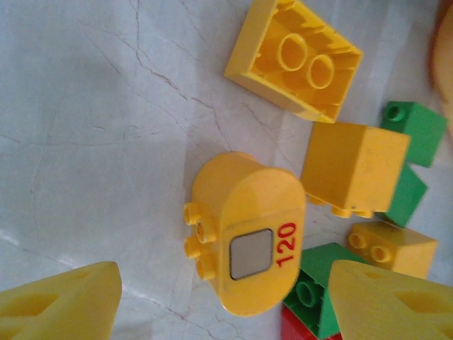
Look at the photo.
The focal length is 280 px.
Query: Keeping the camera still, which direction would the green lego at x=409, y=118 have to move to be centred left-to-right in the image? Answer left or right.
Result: left
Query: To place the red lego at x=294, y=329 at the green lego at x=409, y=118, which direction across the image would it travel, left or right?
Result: right
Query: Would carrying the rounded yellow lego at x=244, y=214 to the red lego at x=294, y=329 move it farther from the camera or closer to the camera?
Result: farther
